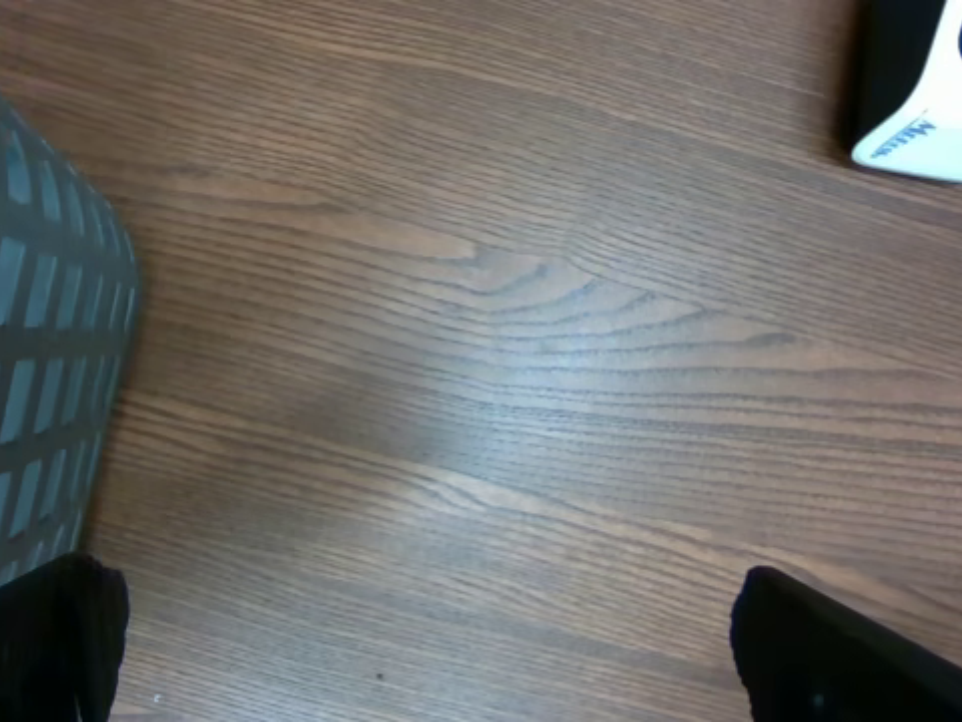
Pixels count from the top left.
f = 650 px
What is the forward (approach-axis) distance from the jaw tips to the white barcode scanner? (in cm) 25.9
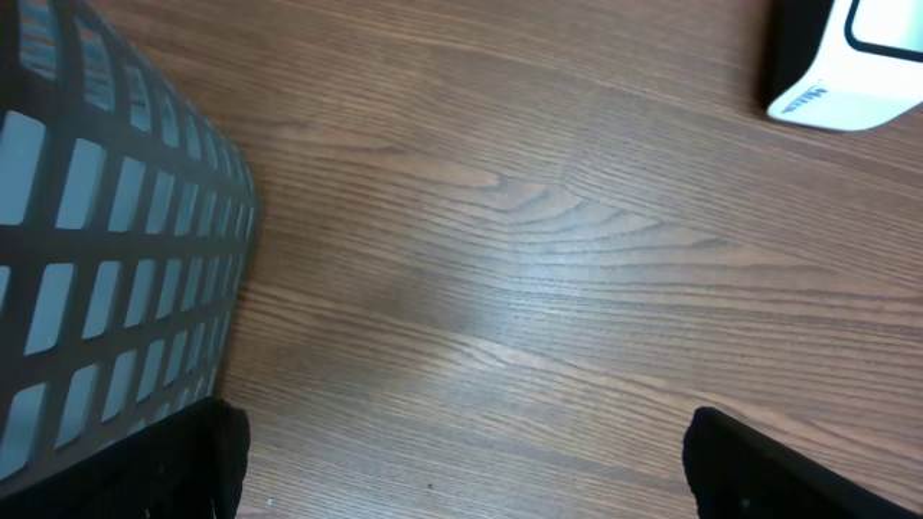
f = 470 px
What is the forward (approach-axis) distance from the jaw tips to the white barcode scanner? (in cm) 25.9
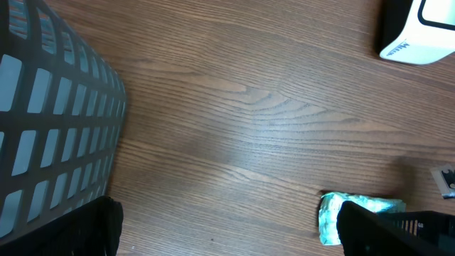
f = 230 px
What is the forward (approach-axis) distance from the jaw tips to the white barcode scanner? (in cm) 25.8
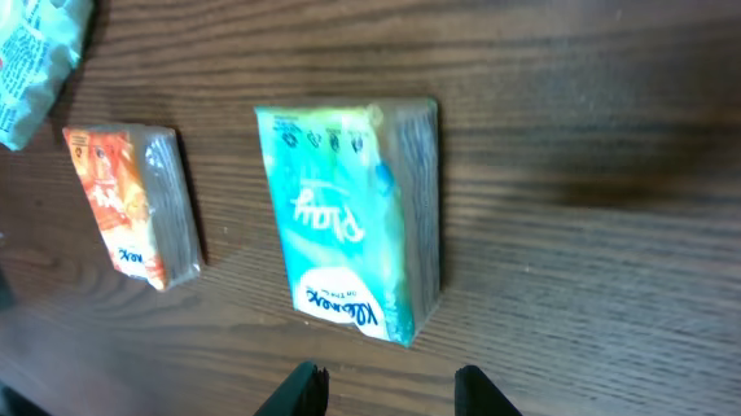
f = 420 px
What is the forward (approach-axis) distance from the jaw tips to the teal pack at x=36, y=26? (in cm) 12.9
